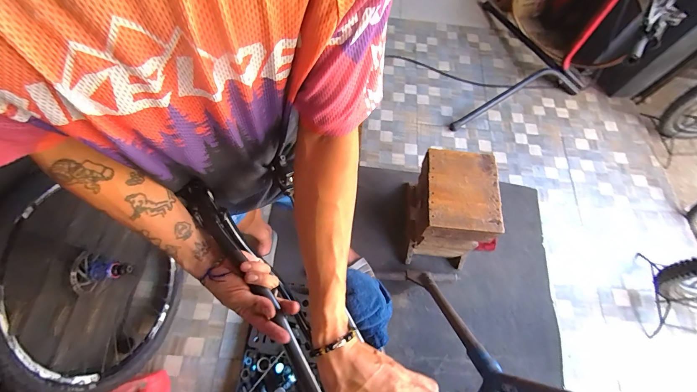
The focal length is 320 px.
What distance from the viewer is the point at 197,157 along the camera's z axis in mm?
392

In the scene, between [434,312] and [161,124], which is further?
[434,312]

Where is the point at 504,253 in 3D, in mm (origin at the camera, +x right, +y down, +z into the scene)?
(739, 271, 1502)

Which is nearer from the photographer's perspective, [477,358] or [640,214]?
[477,358]

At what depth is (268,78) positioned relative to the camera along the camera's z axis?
0.323 meters

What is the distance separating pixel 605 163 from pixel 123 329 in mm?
2471

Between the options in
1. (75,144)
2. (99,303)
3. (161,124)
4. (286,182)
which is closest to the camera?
(161,124)

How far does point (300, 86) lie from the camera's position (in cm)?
32.7

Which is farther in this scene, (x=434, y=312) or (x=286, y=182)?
(x=434, y=312)

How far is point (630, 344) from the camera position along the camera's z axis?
4.513 ft

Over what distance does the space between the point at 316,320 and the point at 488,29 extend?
2.348m

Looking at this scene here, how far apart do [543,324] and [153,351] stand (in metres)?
1.578

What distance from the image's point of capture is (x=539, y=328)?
1344 millimetres

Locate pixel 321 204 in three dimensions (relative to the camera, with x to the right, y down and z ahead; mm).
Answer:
(-33, 10, 387)

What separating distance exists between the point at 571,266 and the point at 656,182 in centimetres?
76.9

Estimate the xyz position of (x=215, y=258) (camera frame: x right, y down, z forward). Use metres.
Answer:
(-0.206, 0.097, 0.490)

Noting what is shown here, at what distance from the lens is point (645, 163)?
1765 millimetres

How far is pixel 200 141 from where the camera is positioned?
0.372 meters

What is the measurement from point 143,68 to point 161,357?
1.369 meters

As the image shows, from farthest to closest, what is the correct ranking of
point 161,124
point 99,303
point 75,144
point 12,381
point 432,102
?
point 432,102
point 99,303
point 12,381
point 75,144
point 161,124

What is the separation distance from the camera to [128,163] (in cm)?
36.9

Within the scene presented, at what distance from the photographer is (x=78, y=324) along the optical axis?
3.521ft

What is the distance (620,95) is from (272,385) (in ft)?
7.750
